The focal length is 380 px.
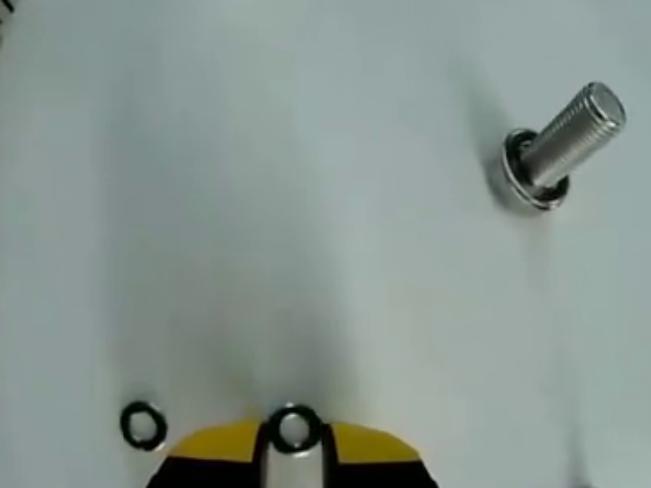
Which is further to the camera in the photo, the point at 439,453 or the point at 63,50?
the point at 63,50

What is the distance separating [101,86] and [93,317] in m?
0.11

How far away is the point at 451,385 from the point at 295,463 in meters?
0.06

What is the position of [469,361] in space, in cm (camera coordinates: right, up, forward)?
(5.5, -4.3, 13.1)

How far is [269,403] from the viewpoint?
12.1 cm

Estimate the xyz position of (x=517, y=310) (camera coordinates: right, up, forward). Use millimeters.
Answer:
(79, -26, 139)

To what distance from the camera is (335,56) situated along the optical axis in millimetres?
167

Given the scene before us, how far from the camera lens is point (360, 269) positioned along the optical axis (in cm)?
13.8

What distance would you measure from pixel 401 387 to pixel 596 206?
0.14 m

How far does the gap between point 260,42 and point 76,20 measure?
0.415ft

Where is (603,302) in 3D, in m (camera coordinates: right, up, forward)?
(0.134, -0.026, 0.145)

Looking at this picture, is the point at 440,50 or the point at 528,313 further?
the point at 440,50

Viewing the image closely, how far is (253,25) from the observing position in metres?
0.17

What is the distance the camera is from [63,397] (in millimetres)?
112

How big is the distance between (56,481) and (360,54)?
234 mm

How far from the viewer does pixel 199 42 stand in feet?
0.54

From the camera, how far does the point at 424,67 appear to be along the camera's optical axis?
17.1 cm

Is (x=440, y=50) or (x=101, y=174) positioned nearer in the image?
(x=101, y=174)

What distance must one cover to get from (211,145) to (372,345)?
0.10 m

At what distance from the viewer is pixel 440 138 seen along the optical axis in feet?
0.52

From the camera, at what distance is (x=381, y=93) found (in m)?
0.16
